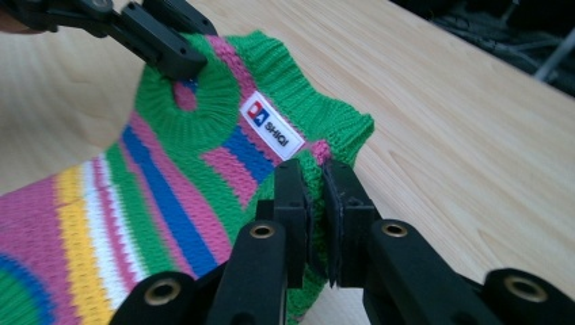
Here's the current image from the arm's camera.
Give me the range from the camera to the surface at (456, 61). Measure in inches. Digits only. 11.5
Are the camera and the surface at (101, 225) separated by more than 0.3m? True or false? false
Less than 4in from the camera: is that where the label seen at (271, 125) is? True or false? false
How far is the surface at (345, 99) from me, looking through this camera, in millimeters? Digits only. 254
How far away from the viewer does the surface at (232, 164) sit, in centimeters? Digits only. 16.4
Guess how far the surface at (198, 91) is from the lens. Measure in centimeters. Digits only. 15.9
